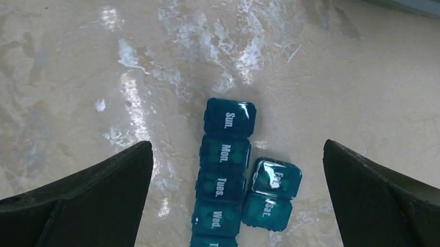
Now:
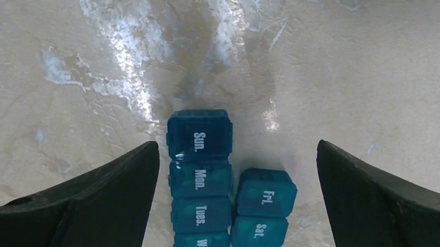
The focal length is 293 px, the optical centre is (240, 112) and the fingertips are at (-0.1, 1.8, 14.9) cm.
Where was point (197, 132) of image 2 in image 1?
[229, 112]
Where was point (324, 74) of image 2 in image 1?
[328, 86]
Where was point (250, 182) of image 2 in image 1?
[264, 163]
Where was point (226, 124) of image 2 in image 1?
[251, 110]
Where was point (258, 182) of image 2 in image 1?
[271, 164]
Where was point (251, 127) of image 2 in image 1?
[268, 122]
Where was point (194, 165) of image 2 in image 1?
[222, 140]
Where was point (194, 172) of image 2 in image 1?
[221, 146]
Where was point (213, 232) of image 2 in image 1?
[228, 205]
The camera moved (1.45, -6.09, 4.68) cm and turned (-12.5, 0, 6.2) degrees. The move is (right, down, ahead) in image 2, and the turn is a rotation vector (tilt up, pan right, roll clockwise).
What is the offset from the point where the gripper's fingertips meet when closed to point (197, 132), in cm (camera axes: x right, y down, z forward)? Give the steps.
Match in image 1: (229, 112)
Lens distortion: small
With the camera's turn undone = (229, 112) rotated by (12.5, 0, -6.2) degrees = (225, 48)
Disparity in y = 48 - 132 = -84 px
Pixels from centre = 48 - 112 = -64 px
Depth = (focal length * move down - pixels from centre * move ahead) / disparity = (293 * (-6.09) - (-64) * 4.68) / (-84) = (-1784.37 - (-299.52)) / (-84) = -1484.85 / (-84) = 17.7 cm
Right of the camera = (x - centre x) * depth / focal length = (197 - 240) * 17.7 / 293 = -2.6 cm
Down from the camera = (y - centre y) * depth / focal length = (132 - 112) * 17.7 / 293 = 1.2 cm
Offset = (right, down, depth) - fingertips = (-2.6, 1.2, 17.7) - (-0.1, 1.8, 14.9) = (-2.5, -0.6, 2.8) cm
Would the fingertips close on that exact spot? no
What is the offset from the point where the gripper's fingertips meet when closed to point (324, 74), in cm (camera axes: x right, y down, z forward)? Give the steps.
Match in image 1: (328, 86)
Lens distortion: small
With the camera's turn undone = (328, 86) rotated by (12.5, 0, -6.2) degrees = (325, 9)
Disparity in y = 9 - 74 = -65 px
Pixels from centre = 9 - 112 = -103 px
Depth = (focal length * move down - pixels from centre * move ahead) / disparity = (293 * (-6.09) - (-103) * 4.68) / (-65) = (-1784.37 - (-482.04)) / (-65) = -1302.33 / (-65) = 20.0 cm
Right of the camera = (x - centre x) * depth / focal length = (324 - 240) * 20.0 / 293 = 5.7 cm
Down from the camera = (y - centre y) * depth / focal length = (74 - 112) * 20.0 / 293 = -2.6 cm
Offset = (right, down, depth) - fingertips = (5.7, -2.6, 20.0) - (-0.1, 1.8, 14.9) = (5.8, -4.4, 5.1) cm
Would the fingertips close on that exact spot? no
